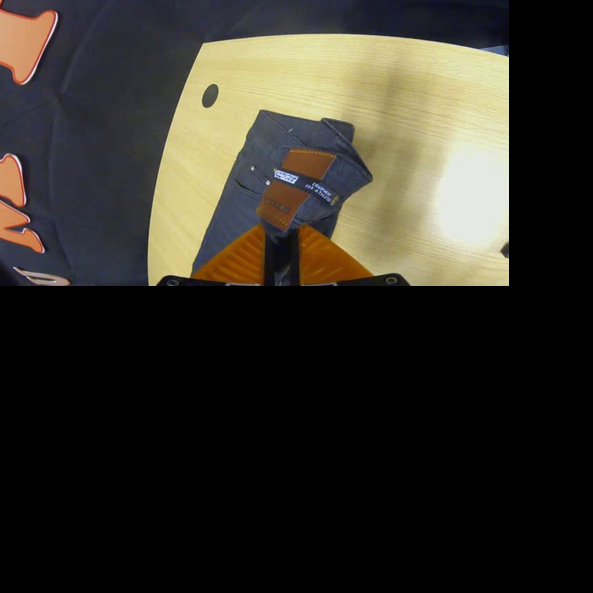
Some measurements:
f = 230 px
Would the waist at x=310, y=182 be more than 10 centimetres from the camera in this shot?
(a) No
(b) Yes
b

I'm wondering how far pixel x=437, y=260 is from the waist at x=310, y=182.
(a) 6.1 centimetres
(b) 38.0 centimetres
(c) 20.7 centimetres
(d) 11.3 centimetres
c

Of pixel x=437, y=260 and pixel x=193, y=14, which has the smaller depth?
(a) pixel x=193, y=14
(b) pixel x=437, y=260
b

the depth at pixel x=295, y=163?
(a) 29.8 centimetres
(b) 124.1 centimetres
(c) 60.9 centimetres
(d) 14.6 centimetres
d

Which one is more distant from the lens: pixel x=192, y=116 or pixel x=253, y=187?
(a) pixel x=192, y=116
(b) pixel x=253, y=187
a

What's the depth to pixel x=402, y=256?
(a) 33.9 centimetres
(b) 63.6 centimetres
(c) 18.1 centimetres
c

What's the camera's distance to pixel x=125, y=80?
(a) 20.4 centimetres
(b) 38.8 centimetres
b

